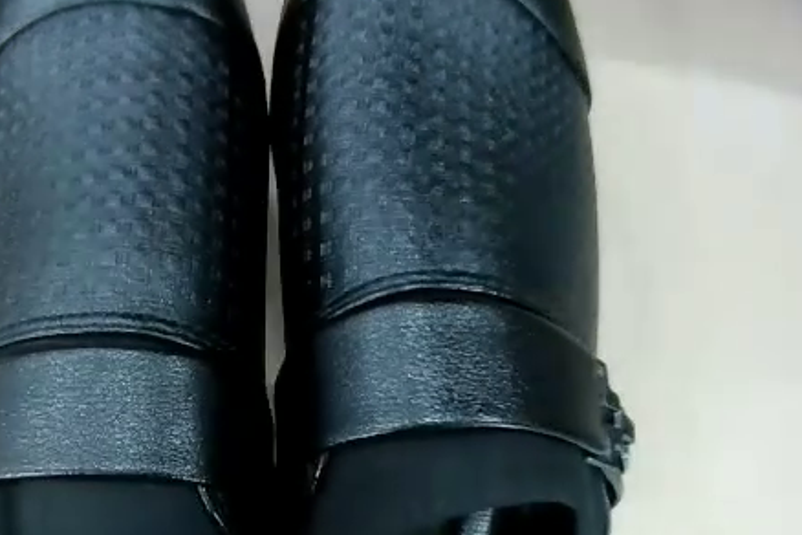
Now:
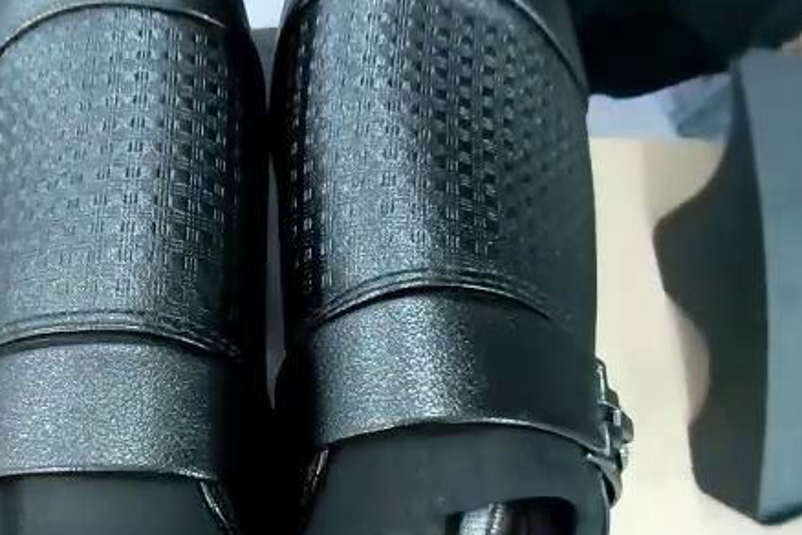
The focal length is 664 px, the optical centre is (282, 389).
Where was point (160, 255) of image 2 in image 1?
moved
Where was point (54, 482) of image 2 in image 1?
moved
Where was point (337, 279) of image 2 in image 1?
moved
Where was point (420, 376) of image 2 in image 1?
moved
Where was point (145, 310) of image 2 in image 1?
moved
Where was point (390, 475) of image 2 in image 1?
moved
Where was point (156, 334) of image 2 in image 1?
moved
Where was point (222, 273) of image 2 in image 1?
moved
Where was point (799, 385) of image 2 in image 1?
out of view
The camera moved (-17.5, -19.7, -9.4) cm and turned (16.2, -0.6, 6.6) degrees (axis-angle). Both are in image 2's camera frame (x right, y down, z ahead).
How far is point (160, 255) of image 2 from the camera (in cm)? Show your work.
Same point in image 1: it moved, so can't triangulate
Depth ≈ 12.1 cm
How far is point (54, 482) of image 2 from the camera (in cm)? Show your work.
Same point in image 1: it moved, so can't triangulate
Depth ≈ 10.6 cm
